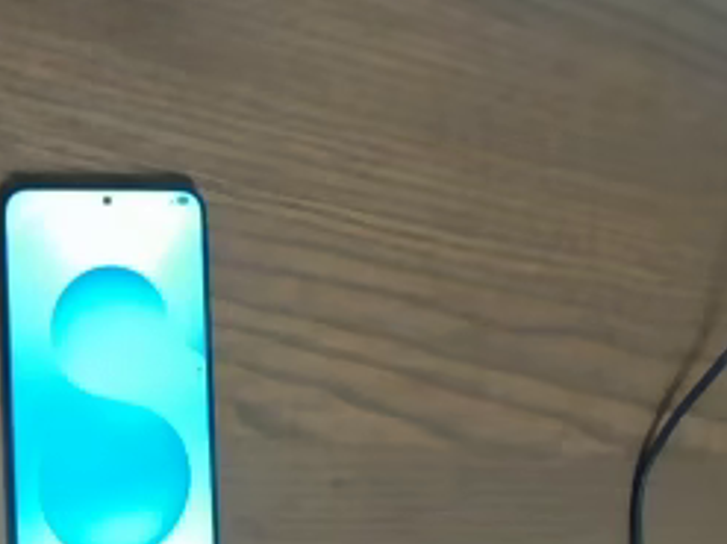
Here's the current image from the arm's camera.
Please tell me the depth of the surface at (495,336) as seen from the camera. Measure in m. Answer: Roughly 0.433 metres from the viewpoint.
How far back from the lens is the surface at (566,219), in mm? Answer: The depth is 461 millimetres.
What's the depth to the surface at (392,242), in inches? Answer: Estimated at 15.9 inches.
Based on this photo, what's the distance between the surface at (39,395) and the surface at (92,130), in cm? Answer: It's about 9.5 centimetres.
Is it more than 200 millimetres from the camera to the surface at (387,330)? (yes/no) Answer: yes
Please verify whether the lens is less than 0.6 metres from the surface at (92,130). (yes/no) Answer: yes
